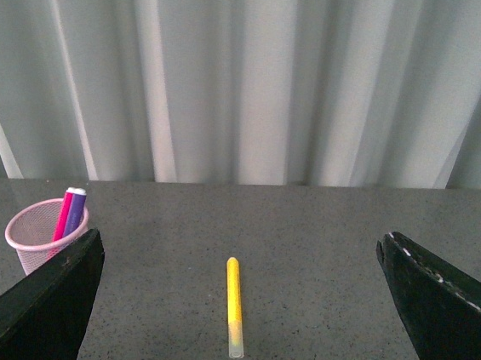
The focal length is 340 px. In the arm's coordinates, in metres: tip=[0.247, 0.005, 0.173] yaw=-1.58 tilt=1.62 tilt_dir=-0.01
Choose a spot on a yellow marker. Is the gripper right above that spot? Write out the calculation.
Yellow marker: pixel (233, 305)
Going straight down, the gripper lands: below the image
Gap right in the image ~ 0.012 m
Gap up in the image ~ 0.196 m
Image right, in the arm's axes = (cos(yaw), sin(yaw)) = (cos(-1.58), sin(-1.58)) = (-0.009, -1.000)
Image up, in the arm's axes = (-sin(yaw), cos(yaw)) = (1.000, -0.009)
Move = gap right * image right + gap up * image up = 0.012 * (-0.009, -1.000) + 0.196 * (1.000, -0.009) = (0.196, -0.014) m
Target = tip + move = (0.247, 0.005) + (0.196, -0.014) = (0.443, -0.009) m
Length of the move = sqrt(0.196**2 + (-0.014)**2) = 0.196 m
Lined up (within 0.02 m)? 0.196 >= 0.02, so no
